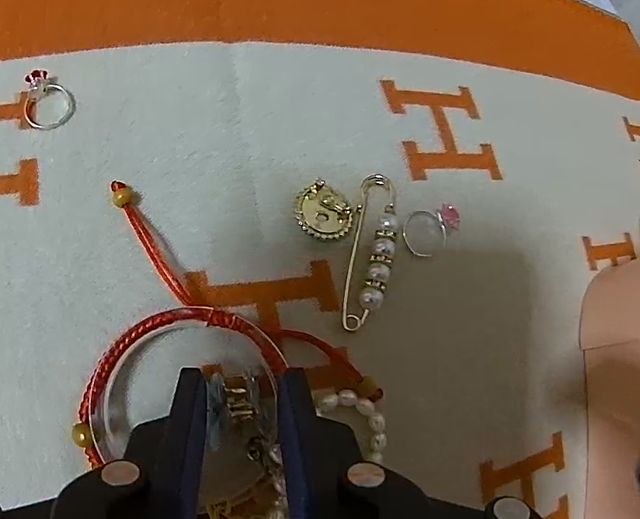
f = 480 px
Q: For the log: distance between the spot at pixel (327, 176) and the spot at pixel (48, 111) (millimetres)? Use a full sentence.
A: From the spot at pixel (327, 176) to the spot at pixel (48, 111) it is 98 mm.
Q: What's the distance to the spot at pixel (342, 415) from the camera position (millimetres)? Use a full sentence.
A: Judging by eye, the spot at pixel (342, 415) is 141 mm from the camera.
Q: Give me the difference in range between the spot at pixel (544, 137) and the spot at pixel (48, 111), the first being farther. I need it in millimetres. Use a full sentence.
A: Seen from the camera, the spot at pixel (544, 137) lies further off than the spot at pixel (48, 111) by about 73 mm.
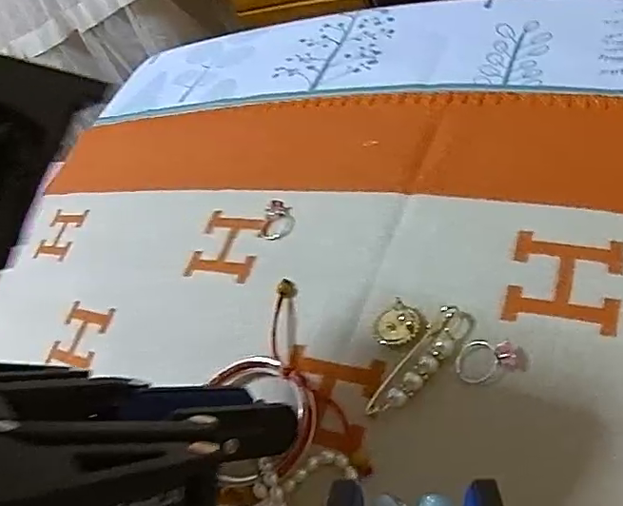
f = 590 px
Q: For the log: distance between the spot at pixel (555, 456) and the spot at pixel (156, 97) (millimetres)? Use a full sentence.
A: From the spot at pixel (555, 456) to the spot at pixel (156, 97) it is 424 mm.
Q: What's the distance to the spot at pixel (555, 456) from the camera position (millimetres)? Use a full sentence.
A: Judging by eye, the spot at pixel (555, 456) is 175 mm from the camera.
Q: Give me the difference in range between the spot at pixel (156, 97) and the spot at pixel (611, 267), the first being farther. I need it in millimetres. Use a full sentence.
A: Seen from the camera, the spot at pixel (156, 97) lies further off than the spot at pixel (611, 267) by about 270 mm.
